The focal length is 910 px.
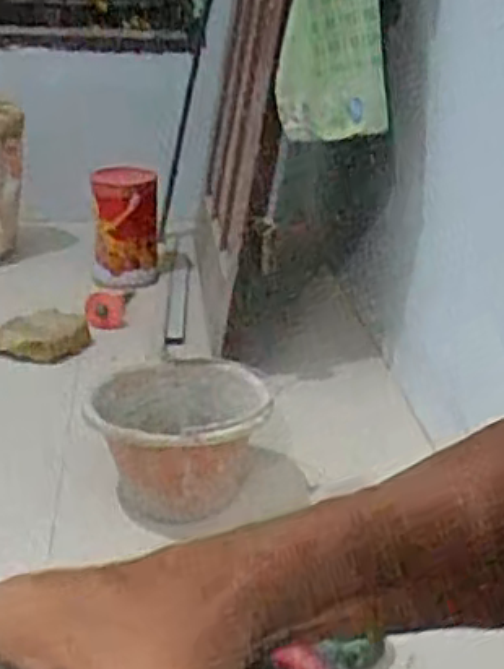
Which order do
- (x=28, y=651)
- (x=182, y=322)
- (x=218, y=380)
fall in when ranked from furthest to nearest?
(x=182, y=322) → (x=218, y=380) → (x=28, y=651)

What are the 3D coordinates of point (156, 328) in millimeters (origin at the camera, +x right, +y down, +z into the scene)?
(-201, -13, 1955)

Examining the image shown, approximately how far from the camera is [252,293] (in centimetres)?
159.4

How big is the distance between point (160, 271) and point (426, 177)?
0.803m

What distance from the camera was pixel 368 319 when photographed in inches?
66.24

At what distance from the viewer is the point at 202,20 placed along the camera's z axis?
2.145 metres

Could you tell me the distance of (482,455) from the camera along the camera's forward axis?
0.441m

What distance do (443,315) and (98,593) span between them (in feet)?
4.781

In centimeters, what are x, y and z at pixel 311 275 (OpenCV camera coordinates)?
(10.6, -10.6, 161.2)

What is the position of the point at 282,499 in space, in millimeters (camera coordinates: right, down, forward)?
(46, 247, 1379)

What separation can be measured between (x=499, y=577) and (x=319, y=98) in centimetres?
108.0

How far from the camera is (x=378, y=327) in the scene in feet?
5.560

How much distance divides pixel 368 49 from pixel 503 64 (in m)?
0.255

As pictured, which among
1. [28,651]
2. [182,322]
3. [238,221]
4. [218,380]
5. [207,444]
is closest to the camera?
[28,651]

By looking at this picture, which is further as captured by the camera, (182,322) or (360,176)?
(182,322)

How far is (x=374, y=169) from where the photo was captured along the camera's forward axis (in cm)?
153.8

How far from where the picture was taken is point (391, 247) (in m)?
1.643

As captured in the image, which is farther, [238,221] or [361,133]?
[238,221]

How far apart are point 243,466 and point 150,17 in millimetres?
1454

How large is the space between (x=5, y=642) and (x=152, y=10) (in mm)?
2305

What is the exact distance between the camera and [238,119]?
176.7 centimetres

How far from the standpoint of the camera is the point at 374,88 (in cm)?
142.8

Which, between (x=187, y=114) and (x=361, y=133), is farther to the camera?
(x=187, y=114)
